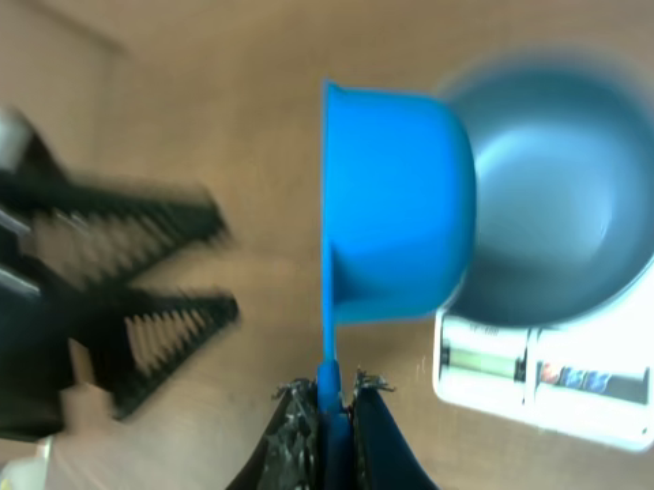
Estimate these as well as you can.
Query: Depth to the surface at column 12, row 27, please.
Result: 72.8 cm
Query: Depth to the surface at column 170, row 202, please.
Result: 15.8 cm
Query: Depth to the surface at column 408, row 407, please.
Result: 38.6 cm
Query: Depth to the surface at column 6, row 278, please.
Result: 13.9 cm
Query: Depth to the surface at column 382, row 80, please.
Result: 46.4 cm
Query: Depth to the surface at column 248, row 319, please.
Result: 52.9 cm
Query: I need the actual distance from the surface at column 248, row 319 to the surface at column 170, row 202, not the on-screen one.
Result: 38.7 cm
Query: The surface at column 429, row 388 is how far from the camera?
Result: 37.8 cm
